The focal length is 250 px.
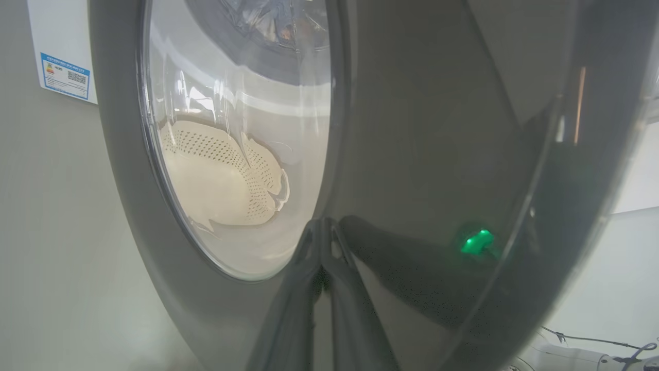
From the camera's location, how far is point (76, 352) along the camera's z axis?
1.315 ft

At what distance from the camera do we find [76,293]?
43.1cm

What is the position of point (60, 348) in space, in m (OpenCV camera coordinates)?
(-0.459, 0.251, 0.389)

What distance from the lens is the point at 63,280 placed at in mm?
425

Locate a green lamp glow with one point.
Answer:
(477, 241)

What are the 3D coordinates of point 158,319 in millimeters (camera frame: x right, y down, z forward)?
(-357, 248, 502)

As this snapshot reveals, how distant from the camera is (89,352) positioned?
0.41 meters

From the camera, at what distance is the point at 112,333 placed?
1.460 ft

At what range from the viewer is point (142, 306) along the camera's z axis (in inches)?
19.38

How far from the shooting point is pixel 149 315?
0.49m

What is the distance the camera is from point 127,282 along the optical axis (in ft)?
1.61
